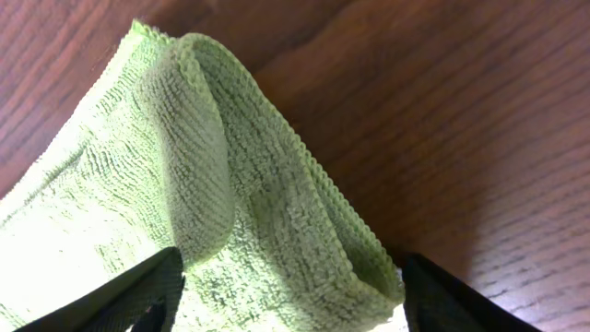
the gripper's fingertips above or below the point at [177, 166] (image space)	below
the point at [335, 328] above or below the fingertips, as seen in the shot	below
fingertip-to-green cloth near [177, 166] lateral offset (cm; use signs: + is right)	-3.2
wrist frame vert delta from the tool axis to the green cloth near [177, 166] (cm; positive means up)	+3.6
